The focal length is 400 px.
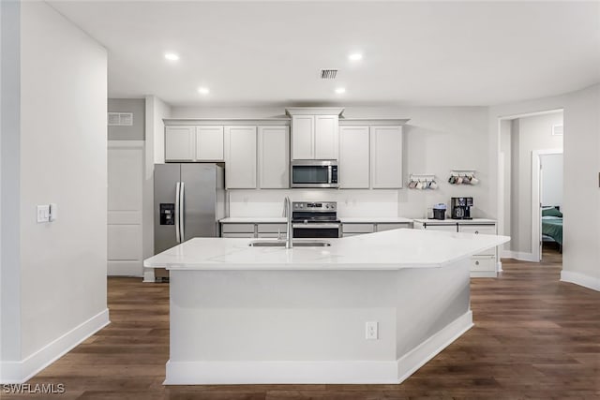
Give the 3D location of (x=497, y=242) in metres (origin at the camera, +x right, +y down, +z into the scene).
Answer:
(1.59, 0.34, 3.19)

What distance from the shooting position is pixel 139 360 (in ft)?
9.70

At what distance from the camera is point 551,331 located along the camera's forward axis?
3.57 m

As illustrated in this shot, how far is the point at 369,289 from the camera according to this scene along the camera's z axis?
8.52 feet

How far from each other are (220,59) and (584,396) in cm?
399

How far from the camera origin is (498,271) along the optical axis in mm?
6023

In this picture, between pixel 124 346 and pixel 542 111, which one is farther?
pixel 542 111

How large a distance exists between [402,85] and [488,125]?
2166mm

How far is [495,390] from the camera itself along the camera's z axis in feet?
8.18

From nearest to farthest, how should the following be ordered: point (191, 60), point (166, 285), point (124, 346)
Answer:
point (124, 346) → point (191, 60) → point (166, 285)

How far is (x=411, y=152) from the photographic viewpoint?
20.7ft

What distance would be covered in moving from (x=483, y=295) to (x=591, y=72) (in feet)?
9.34

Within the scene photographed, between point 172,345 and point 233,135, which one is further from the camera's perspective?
point 233,135

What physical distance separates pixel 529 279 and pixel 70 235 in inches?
227

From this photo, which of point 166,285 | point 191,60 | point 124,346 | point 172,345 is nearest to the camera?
point 172,345

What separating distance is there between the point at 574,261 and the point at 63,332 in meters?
6.10

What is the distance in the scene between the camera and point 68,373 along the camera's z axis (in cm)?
273

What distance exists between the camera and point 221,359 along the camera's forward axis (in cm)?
260

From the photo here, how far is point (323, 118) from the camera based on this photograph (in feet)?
19.0

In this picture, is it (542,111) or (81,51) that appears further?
(542,111)

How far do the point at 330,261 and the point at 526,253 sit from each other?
617cm

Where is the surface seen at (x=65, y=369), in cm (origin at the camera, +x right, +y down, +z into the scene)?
(-166, 120, 279)

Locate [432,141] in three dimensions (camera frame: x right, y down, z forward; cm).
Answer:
(212, -93, 632)
